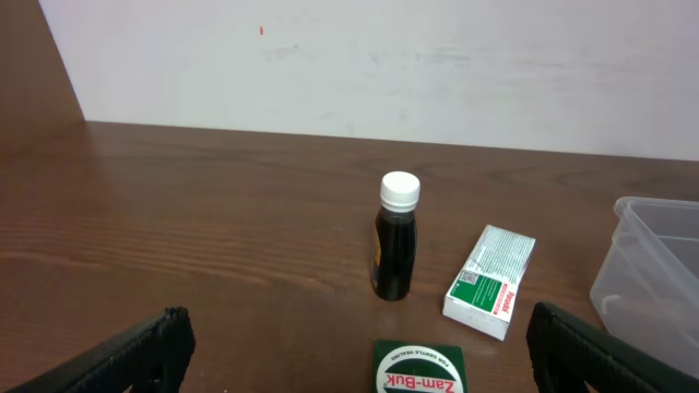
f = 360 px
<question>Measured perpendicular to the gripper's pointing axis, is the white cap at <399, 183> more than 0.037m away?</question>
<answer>yes</answer>
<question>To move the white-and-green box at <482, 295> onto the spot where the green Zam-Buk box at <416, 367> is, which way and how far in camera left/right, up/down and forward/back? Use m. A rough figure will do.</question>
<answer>left by 0.06, then down by 0.03, then back by 0.05</answer>
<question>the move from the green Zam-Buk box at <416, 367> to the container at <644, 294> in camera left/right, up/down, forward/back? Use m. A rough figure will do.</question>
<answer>right by 0.17, then up by 0.04, then forward by 0.02</answer>
